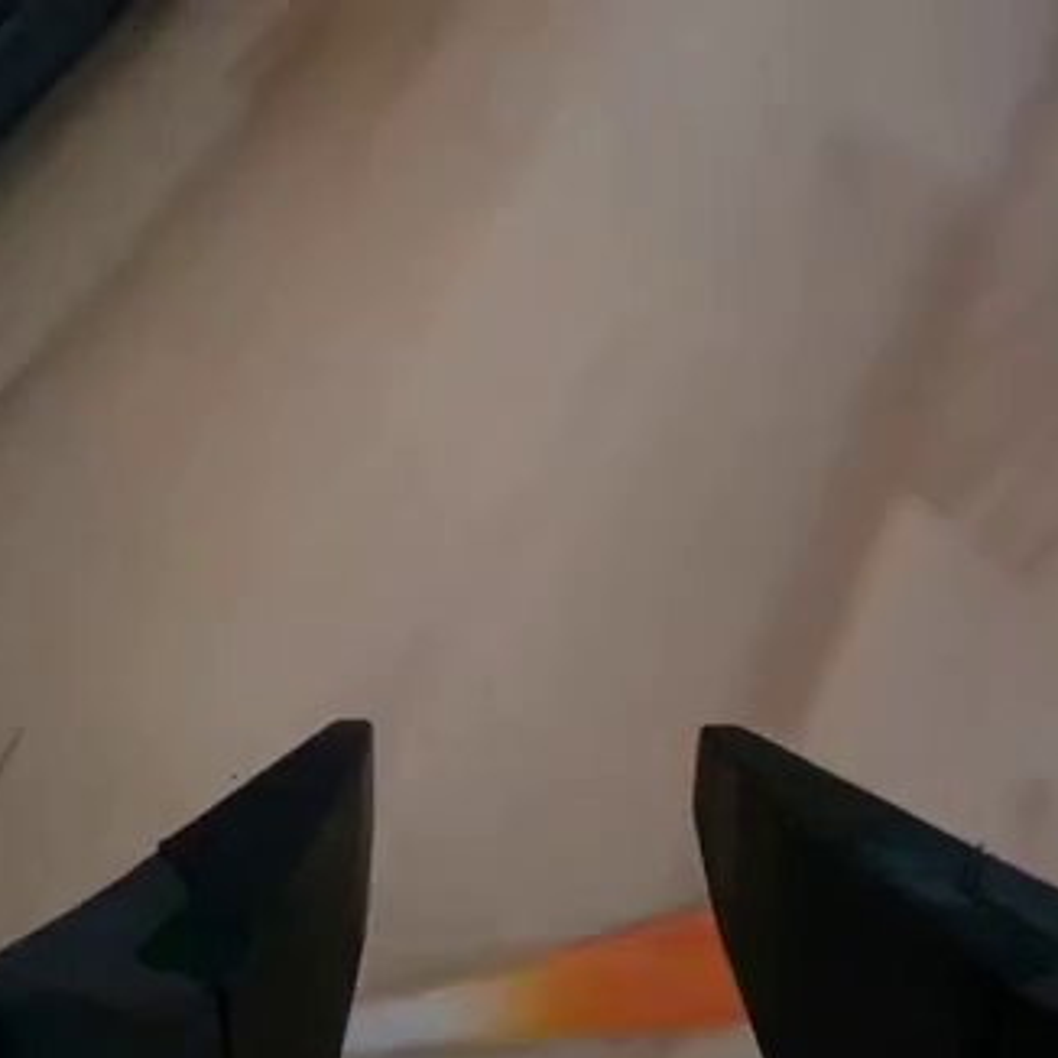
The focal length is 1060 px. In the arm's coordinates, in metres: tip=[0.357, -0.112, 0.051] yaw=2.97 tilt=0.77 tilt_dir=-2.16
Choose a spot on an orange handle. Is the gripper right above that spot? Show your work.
Orange handle: pixel (615, 971)
Spot straight below the gripper: (390, 833)
Offset right in the picture ~ 0.038 m
Offset up in the picture ~ -0.020 m
Picture right, in the arm's axes = (cos(yaw), sin(yaw)) = (cos(2.97), sin(2.97)) = (-0.985, 0.171)
Picture up, in the arm's axes = (-sin(yaw), cos(yaw)) = (-0.171, -0.985)
Move = offset right * picture right + offset up * picture up = 0.038 * (-0.985, 0.171) + (-0.020) * (-0.171, -0.985) = (-0.034, 0.026) m
Target = tip + move = (0.357, -0.112) + (-0.034, 0.026) = (0.323, -0.086) m
Length of the move = sqrt((-0.034)**2 + 0.026**2) = 0.043 m
Lined up (within 0.02 m)? 0.043 >= 0.02, so no
